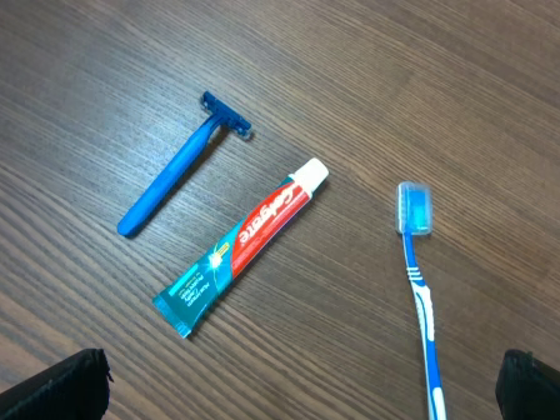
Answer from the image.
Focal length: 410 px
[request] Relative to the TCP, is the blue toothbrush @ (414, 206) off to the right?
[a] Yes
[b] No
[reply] a
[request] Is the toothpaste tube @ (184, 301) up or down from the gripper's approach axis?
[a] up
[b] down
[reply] b
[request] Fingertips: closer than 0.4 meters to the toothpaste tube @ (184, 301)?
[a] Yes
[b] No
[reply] a
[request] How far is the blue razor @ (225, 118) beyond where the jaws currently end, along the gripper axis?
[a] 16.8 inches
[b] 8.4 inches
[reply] b
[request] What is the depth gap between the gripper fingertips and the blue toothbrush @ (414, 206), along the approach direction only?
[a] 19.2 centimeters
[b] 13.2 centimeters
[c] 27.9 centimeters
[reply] a
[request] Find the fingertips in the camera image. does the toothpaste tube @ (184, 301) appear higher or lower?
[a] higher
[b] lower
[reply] a
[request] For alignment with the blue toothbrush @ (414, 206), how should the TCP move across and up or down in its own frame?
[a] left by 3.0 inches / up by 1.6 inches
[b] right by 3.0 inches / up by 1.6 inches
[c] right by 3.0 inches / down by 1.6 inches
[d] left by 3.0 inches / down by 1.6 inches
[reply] c
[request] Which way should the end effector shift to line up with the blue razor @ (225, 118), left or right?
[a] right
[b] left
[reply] b
